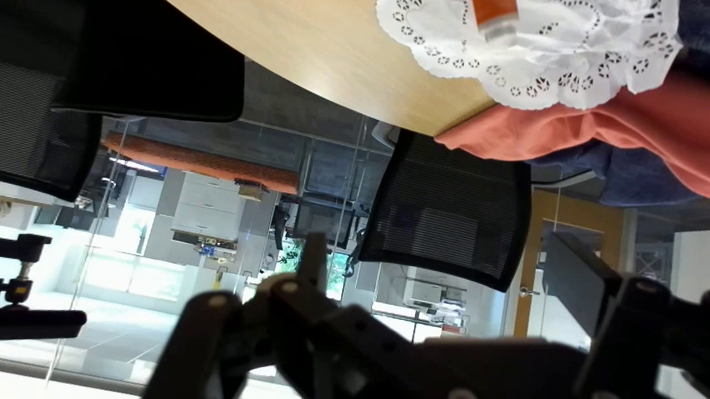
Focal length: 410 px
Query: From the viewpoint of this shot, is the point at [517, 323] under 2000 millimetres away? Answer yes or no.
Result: no
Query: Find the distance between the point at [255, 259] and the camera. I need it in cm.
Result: about 467.9 centimetres
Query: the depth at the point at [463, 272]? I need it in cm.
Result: about 118.9 centimetres
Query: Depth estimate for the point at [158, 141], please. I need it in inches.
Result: about 146.8 inches
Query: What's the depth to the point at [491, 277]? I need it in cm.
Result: about 118.9 centimetres
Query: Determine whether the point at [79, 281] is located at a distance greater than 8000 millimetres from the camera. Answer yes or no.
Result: no
